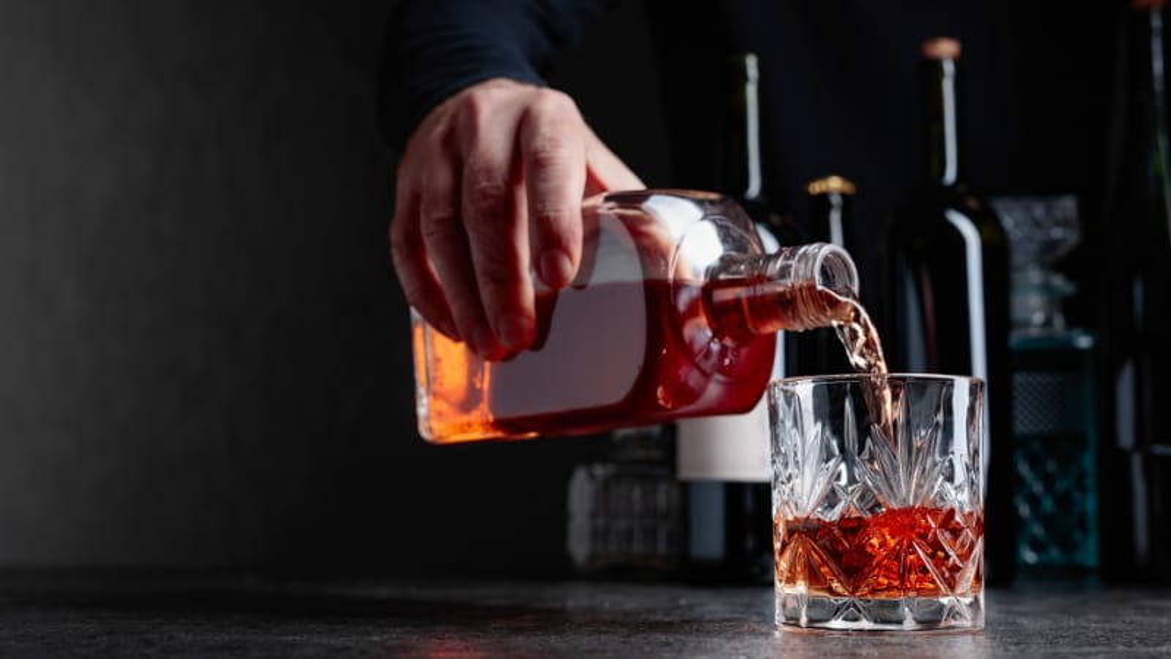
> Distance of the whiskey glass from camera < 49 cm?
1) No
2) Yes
1
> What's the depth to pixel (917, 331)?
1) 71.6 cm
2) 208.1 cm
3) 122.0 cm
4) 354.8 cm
3
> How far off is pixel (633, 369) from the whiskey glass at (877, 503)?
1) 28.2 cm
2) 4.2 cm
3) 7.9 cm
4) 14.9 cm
4
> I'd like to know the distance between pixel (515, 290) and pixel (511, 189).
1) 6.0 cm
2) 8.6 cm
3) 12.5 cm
1
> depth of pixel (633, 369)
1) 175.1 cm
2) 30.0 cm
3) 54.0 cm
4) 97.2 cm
4
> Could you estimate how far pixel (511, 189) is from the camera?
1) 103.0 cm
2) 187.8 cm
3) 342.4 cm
1
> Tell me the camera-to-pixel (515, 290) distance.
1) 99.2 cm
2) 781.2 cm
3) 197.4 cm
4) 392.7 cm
1
